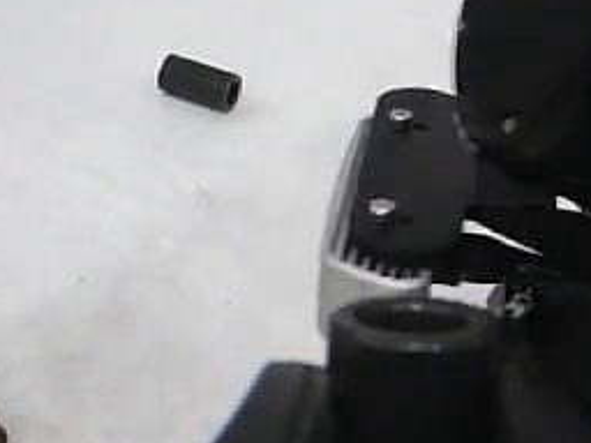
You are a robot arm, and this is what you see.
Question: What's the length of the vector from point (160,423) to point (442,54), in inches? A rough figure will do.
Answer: Around 11 inches, point to point.

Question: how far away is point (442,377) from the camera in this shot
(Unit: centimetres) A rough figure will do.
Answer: 11 centimetres.

